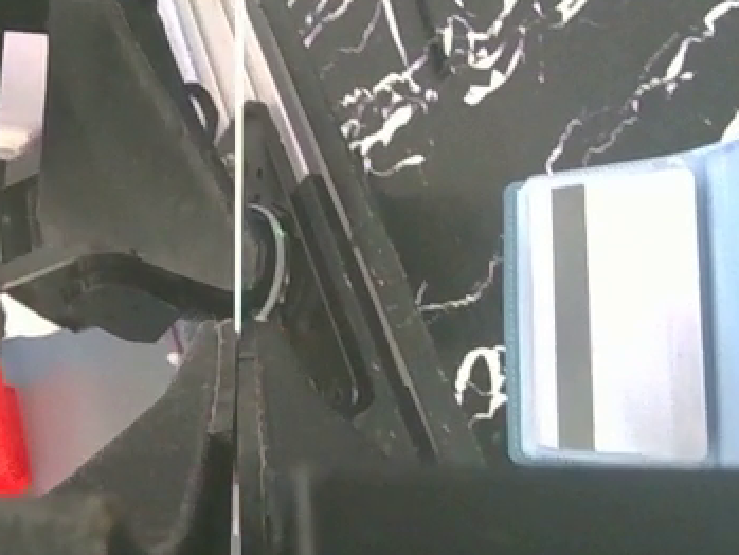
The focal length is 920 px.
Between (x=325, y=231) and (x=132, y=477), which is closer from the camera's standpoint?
(x=132, y=477)

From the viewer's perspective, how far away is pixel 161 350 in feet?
1.93

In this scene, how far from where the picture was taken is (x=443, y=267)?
39.4cm

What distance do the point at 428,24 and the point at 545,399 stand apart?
0.18 meters

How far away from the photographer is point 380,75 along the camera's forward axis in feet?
1.44

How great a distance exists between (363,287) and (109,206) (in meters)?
0.22

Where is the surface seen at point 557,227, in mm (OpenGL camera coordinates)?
(62, 17, -319)

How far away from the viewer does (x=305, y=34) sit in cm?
48.9

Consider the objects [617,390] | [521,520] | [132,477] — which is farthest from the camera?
[617,390]

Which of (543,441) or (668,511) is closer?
(668,511)

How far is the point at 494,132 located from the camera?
1.234 ft

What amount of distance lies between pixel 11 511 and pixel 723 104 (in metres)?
0.30

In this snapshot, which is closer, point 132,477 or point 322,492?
point 322,492

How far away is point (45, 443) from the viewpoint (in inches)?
29.21

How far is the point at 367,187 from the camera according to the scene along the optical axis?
43.9cm

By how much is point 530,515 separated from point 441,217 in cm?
36.6

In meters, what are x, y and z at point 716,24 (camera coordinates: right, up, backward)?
(0.110, 0.081, -0.304)

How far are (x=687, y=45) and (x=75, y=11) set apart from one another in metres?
0.20

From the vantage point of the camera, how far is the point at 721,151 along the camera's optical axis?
284 millimetres

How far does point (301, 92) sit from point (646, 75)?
0.701ft

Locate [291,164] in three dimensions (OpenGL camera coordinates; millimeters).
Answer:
(-43, 61, -489)

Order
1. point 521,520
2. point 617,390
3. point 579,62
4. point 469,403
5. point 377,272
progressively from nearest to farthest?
point 521,520
point 617,390
point 579,62
point 469,403
point 377,272

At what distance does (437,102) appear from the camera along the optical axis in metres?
0.40
